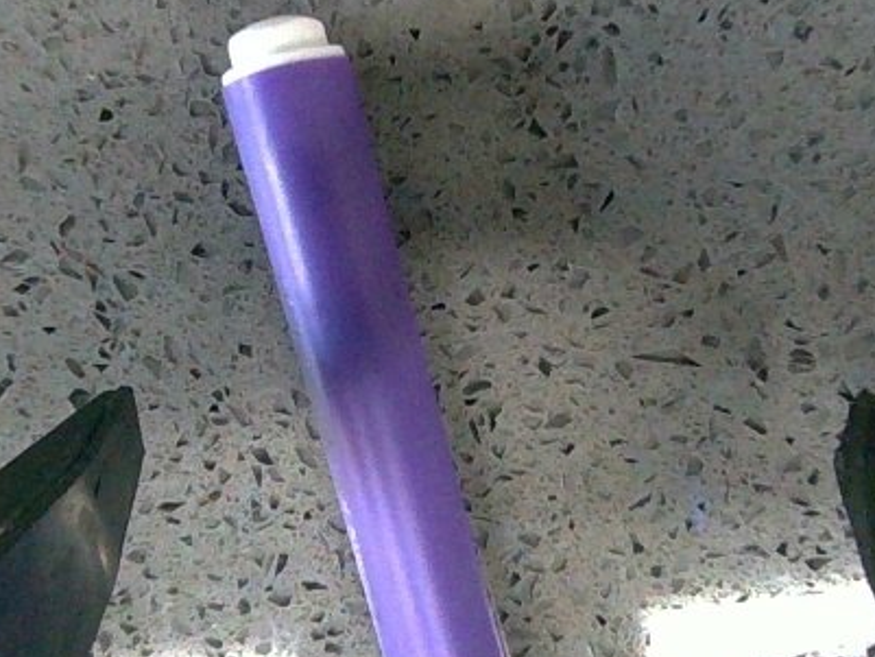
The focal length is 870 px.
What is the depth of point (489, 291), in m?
0.114
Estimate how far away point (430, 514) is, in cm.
10.7
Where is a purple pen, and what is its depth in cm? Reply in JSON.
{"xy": [291, 84], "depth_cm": 9.8}
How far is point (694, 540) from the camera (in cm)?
11.6
